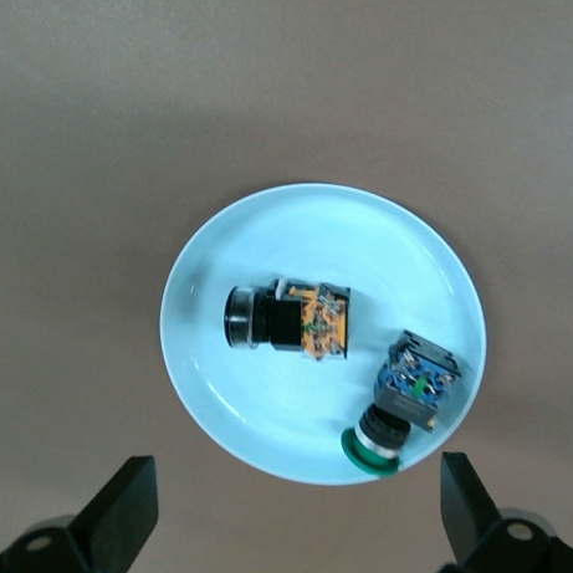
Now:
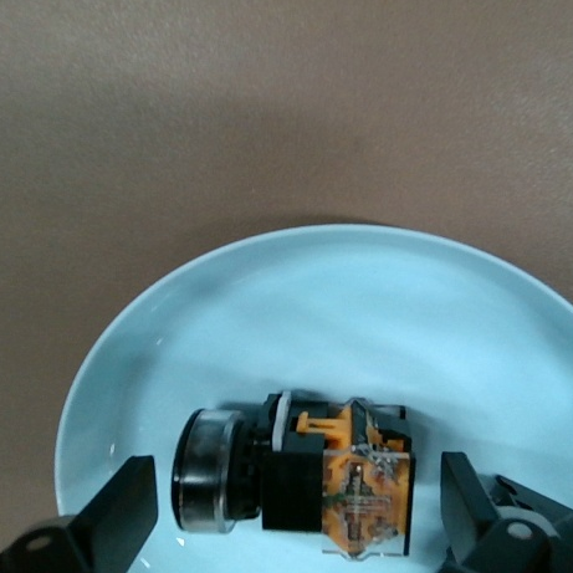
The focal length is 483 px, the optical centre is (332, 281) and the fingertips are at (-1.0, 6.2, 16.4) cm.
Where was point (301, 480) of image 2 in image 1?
[290, 315]
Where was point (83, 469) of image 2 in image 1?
[175, 320]
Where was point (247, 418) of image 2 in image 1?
[262, 291]
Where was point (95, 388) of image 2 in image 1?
[180, 277]
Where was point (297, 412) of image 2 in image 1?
[290, 287]
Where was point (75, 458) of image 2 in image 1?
[170, 313]
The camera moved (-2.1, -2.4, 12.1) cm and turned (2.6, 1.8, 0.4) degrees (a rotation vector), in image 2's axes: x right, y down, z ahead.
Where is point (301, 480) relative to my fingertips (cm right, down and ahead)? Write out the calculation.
In image 1: (290, 315)
Lens distortion: small
Without the rotation = (290, 315) rotated by (-2.6, -1.8, -0.4) degrees = (275, 338)
Shift in y = 338 - 480 = -142 px
Pixels from centre = 338 - 281 = 57 px
Depth = (focal length * move down - pixels from centre * move ahead) / shift = (483 * (-2.4) - 57 * 12.1) / (-142) = (-1159.2 - 689.7) / (-142) = -1848.9 / (-142) = 13.0 cm
Right of the camera = (x - centre x) * depth / focal length = (301 - 332) * 13.0 / 483 = -0.8 cm
Down from the camera = (y - centre y) * depth / focal length = (480 - 281) * 13.0 / 483 = 5.4 cm
Offset = (right, down, depth) - fingertips = (-0.8, 5.4, 13.0) - (-1.0, 6.2, 16.4) = (0.2, -0.8, -3.4) cm
If I closed now, would that point be between the fingertips? maybe
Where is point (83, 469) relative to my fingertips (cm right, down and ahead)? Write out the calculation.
In image 1: (175, 320)
Lens distortion: small
Without the rotation = (175, 320) rotated by (-2.6, -1.8, -0.4) degrees = (158, 344)
Shift in y = 344 - 469 = -125 px
Pixels from centre = 344 - 281 = 63 px
Depth = (focal length * move down - pixels from centre * move ahead) / shift = (483 * (-2.4) - 63 * 12.1) / (-125) = (-1159.2 - 762.3) / (-125) = -1921.5 / (-125) = 15.4 cm
Right of the camera = (x - centre x) * depth / focal length = (83 - 332) * 15.4 / 483 = -7.9 cm
Down from the camera = (y - centre y) * depth / focal length = (469 - 281) * 15.4 / 483 = 6.0 cm
Offset = (right, down, depth) - fingertips = (-7.9, 6.0, 15.4) - (-1.0, 6.2, 16.4) = (-6.9, -0.2, -1.0) cm
If I closed now, would that point be between the fingertips? no
